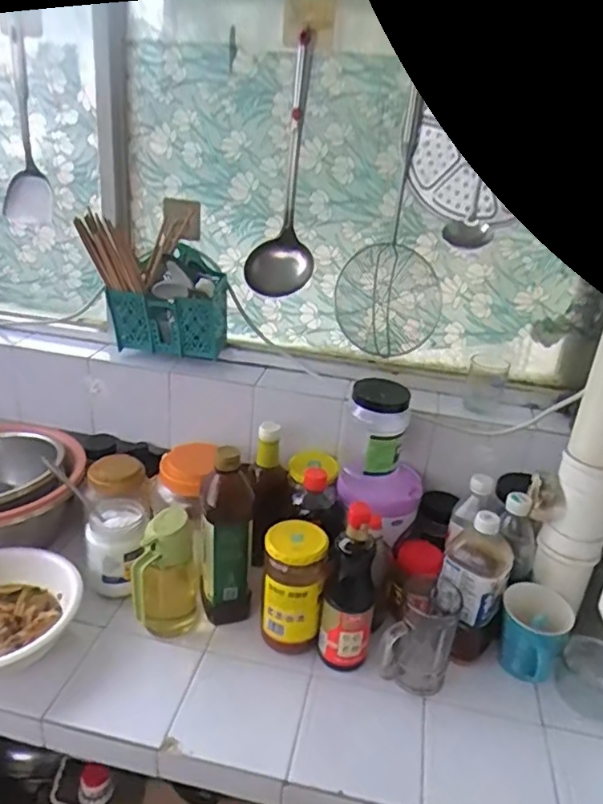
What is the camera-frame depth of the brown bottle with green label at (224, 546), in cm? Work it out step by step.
Edge pixels: (226, 445), (226, 624)
True span parallel to the image plane: about 25.6 cm
Apparent span = 624 - 445 = 179 px
Focal length: about 590 px
Distance = focal length * true span / apparent span = 590 * 25.6 / 179 = 84.4 cm
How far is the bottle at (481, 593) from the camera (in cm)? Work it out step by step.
Edge pixels: (488, 510), (457, 660)
True span parallel to the image plane: about 21.0 cm
Apparent span = sqrt((488 - 457)^2 + (660 - 510)^2) = 153 px
Distance = focal length * true span / apparent span = 590 * 21.0 / 153 = 81.0 cm
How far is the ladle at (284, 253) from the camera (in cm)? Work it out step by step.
Edge pixels: (312, 30), (251, 290)
True span parallel to the image plane: about 40.1 cm
Apparent span = sqrt((312 - 251)^2 + (290 - 30)^2) = 267 px
Distance = focal length * true span / apparent span = 590 * 40.1 / 267 = 88.6 cm
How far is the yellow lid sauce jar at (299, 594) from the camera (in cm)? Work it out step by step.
Edge pixels: (298, 519), (290, 653)
True span parallel to the image plane: about 18.5 cm
Apparent span = sqrt((298 - 290)^2 + (653 - 519)^2) = 134 px
Distance = focal length * true span / apparent span = 590 * 18.5 / 134 = 81.5 cm
